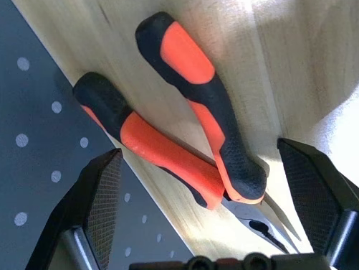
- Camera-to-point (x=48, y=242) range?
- Looking through the camera, point (x=48, y=242) is about 7.4 cm away.
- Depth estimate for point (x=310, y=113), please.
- Point (x=310, y=113) appears at a camera distance of 12.2 cm.
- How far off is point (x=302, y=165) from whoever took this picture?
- Point (x=302, y=165) has a depth from the camera of 10.9 cm.
